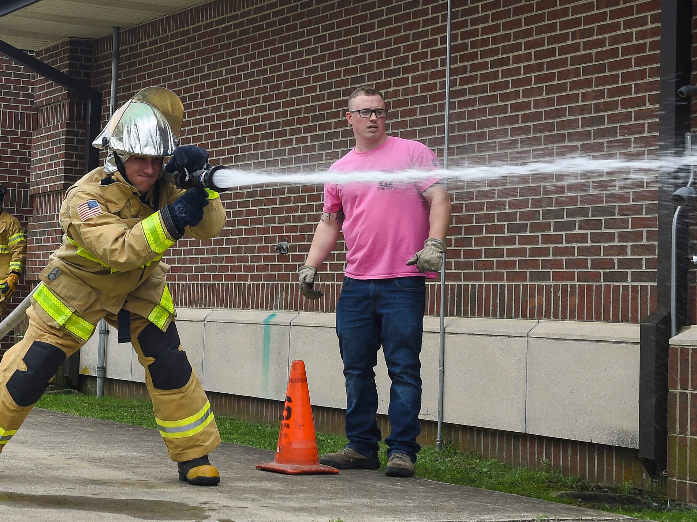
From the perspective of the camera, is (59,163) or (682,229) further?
(59,163)

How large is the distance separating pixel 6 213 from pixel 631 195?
816 centimetres

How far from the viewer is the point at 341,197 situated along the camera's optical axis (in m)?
5.69

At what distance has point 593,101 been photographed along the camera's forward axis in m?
5.94

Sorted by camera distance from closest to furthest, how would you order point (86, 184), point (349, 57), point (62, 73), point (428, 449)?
1. point (86, 184)
2. point (428, 449)
3. point (349, 57)
4. point (62, 73)

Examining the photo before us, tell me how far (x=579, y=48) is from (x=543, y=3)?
1.45ft

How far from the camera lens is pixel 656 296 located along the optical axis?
17.9ft

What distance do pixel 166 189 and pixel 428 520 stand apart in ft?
6.61

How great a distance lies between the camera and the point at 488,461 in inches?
243

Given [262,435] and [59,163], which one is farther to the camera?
[59,163]

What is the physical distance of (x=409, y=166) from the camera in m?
5.43

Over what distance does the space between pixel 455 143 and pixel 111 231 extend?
2956 mm

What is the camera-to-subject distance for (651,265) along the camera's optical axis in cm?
555

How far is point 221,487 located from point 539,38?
3.38m

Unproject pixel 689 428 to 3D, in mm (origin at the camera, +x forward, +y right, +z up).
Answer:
(4794, 1595, -785)

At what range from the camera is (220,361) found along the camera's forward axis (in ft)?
27.7

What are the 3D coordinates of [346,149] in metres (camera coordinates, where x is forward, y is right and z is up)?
(7.61, -0.02, 0.83)

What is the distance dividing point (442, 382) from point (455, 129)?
167cm

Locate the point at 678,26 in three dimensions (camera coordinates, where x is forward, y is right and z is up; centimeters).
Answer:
(538, 173, 123)

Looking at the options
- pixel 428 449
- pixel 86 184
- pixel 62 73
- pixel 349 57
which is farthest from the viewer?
pixel 62 73

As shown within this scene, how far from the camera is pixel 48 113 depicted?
10.8 m

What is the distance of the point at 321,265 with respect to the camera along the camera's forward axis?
7.80 meters

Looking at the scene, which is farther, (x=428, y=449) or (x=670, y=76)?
(x=428, y=449)
